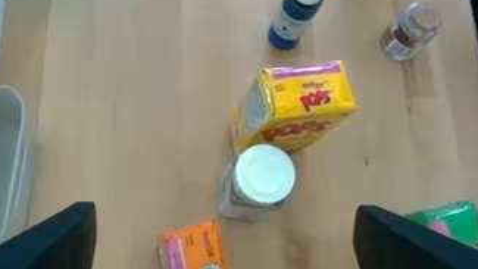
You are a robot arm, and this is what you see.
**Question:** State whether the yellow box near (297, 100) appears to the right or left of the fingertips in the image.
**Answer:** right

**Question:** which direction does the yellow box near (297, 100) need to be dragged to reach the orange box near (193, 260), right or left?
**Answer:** left

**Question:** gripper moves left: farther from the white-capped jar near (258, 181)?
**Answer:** yes

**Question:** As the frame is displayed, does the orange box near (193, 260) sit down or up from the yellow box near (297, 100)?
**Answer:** down

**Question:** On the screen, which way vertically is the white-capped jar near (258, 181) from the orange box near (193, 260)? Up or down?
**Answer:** up

